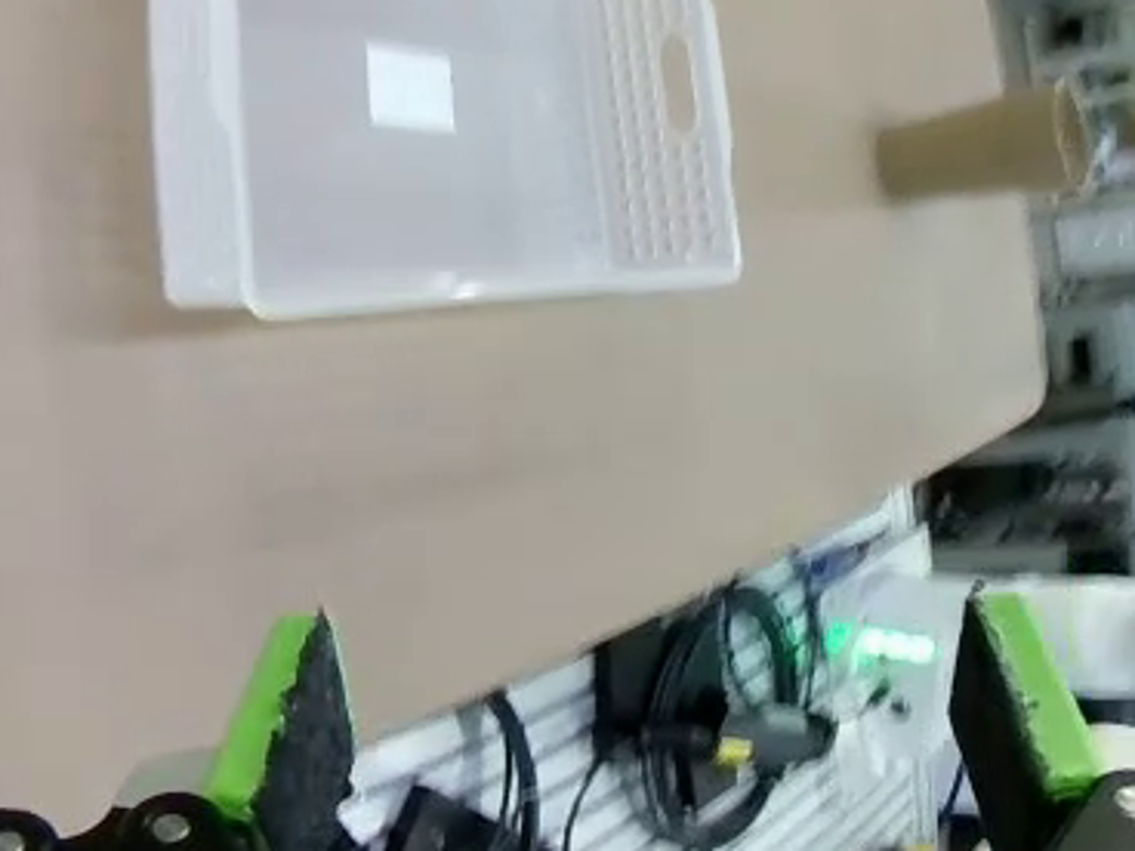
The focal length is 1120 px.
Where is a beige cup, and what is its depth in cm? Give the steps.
Location: (1025, 140)
Endpoints: (978, 103), (986, 193)
Size in pixels = √((986 − 978)² + (193 − 103)²) = 90 px
Real size ≈ 6.9 cm
Distance = focal length × real size ÷ size in pixels = 1120 × 6.9 ÷ 90 = 85.9 cm
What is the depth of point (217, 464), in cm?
40.2
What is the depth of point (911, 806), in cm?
109.8
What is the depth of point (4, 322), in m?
0.343
